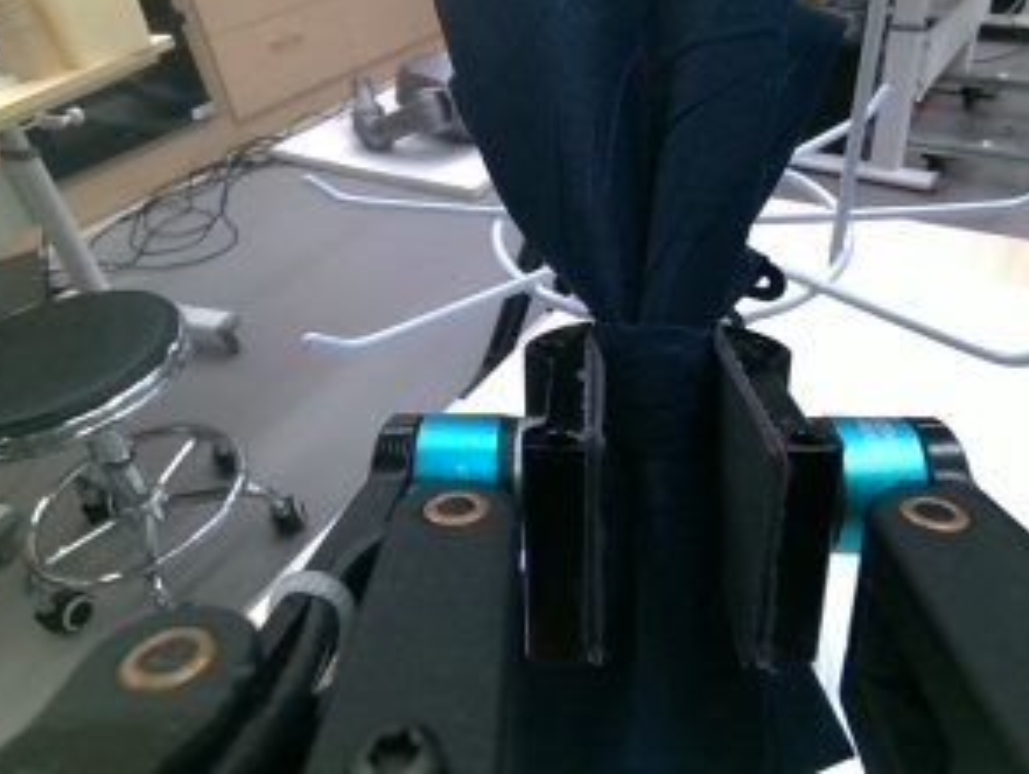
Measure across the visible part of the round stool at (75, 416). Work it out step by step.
Physical size ≈ 41.6 cm
Endpoints: (12, 316), (166, 562)
Size in the image = sqrt((166 - 12)^2 + (562 - 316)^2) = 290 px
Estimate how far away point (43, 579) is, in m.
1.034
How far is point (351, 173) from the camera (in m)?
2.367
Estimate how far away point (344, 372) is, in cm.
158.0
